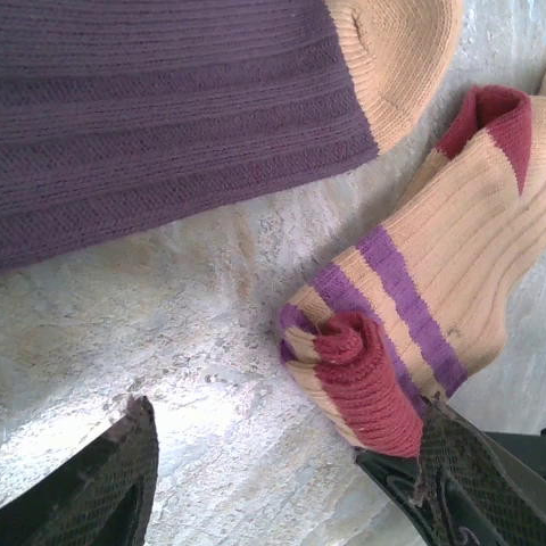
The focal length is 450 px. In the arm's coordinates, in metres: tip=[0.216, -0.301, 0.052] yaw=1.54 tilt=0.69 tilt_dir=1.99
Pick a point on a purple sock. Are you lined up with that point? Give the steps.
Purple sock: at (138, 125)
Going straight down, the gripper lands at: (197, 363)
Gap right in the image: about -0.017 m
Gap up in the image: about 0.065 m
Image right, in the arm's axes = (cos(yaw), sin(yaw)) = (cos(1.54), sin(1.54)) = (0.031, 1.000)
Image up, in the arm's axes = (-sin(yaw), cos(yaw)) = (-1.000, 0.031)
Move = gap right * image right + gap up * image up = -0.017 * (0.031, 1.000) + 0.065 * (-1.000, 0.031) = (-0.066, -0.015) m
Goal = tip + move = (0.216, -0.301) + (-0.066, -0.015) = (0.150, -0.316) m
Length of the move = sqrt((-0.066)^2 + (-0.015)^2) = 0.068 m
Lined up (within 0.02 m)? 0.068 >= 0.02, so no
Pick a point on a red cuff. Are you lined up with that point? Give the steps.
Red cuff: at (370, 381)
Going straight down, the gripper lands at: (197, 363)
Gap right in the image: about 0.040 m
Gap up in the image: about -0.006 m
Image right, in the arm's axes = (cos(yaw), sin(yaw)) = (cos(1.54), sin(1.54)) = (0.031, 1.000)
Image up, in the arm's axes = (-sin(yaw), cos(yaw)) = (-1.000, 0.031)
Move = gap right * image right + gap up * image up = 0.040 * (0.031, 1.000) + (-0.006) * (-1.000, 0.031) = (0.007, 0.040) m
Goal = tip + move = (0.216, -0.301) + (0.007, 0.040) = (0.223, -0.261) m
Length of the move = sqrt(0.007^2 + 0.040^2) = 0.041 m
Lined up (within 0.02 m)? 0.041 >= 0.02, so no
